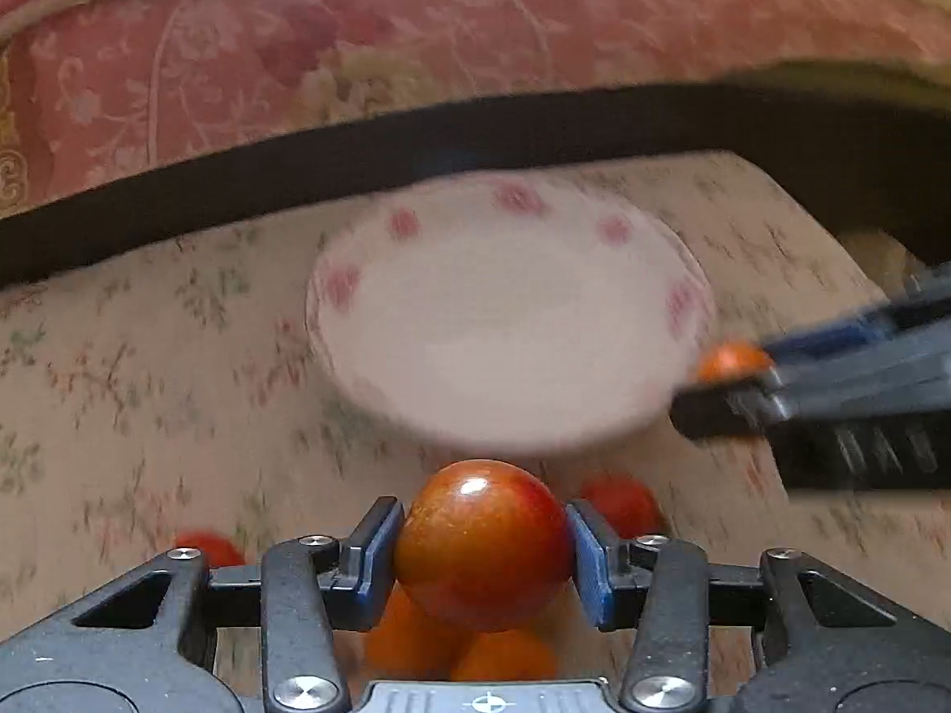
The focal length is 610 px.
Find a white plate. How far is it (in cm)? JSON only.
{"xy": [496, 313], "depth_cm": 29.2}
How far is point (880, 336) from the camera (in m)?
0.152
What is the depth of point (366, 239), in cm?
30.1
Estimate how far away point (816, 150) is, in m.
0.452
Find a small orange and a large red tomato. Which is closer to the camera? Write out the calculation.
Small orange: at (505, 654), depth ≈ 16.7 cm
Large red tomato: at (482, 552), depth ≈ 12.2 cm
Comparison: 12.2 < 16.7
Closer: large red tomato
